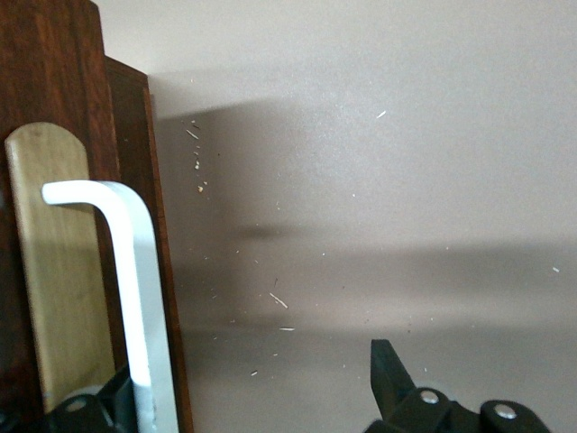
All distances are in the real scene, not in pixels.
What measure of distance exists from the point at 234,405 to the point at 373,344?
19.0cm

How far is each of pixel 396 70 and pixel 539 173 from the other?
0.353ft

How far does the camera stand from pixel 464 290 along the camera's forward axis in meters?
0.227

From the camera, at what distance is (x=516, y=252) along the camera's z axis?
217mm

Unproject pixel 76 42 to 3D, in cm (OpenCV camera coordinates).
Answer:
(-9.0, -7.4, 14.5)

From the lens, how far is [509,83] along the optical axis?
0.208 m

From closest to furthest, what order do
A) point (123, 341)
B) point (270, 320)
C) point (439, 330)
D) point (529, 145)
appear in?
point (123, 341) → point (529, 145) → point (439, 330) → point (270, 320)

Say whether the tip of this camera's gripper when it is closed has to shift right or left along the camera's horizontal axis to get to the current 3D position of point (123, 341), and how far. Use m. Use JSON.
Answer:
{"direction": "left", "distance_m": 0.063}

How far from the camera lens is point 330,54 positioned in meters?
0.234

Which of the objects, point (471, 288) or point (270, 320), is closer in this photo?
point (471, 288)

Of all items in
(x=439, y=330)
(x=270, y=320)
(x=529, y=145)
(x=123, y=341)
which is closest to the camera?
(x=123, y=341)

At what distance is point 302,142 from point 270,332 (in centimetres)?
14.4

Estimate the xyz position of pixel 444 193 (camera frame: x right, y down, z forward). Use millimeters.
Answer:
(99, -17, 224)

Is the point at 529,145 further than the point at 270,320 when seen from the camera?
No

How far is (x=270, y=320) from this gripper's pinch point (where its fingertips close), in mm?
103

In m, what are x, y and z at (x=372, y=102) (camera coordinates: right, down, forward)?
(0.054, -0.078, 0.230)

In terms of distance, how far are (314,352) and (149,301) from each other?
17.3cm

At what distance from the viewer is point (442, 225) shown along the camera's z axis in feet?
0.743

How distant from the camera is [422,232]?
23.0cm

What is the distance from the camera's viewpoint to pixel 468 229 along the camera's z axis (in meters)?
0.223

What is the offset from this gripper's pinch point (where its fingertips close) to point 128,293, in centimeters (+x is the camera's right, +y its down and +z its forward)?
(-4.2, -3.9, -5.2)

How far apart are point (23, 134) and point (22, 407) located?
3.62 inches

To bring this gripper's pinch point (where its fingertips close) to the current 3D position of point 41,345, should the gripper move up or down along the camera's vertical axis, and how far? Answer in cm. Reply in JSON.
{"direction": "up", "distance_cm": 2.0}

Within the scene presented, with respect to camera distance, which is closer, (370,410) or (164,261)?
(370,410)

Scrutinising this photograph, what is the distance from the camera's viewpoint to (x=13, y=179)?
0.117 metres

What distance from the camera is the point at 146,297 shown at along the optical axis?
115mm

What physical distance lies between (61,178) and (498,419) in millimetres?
161
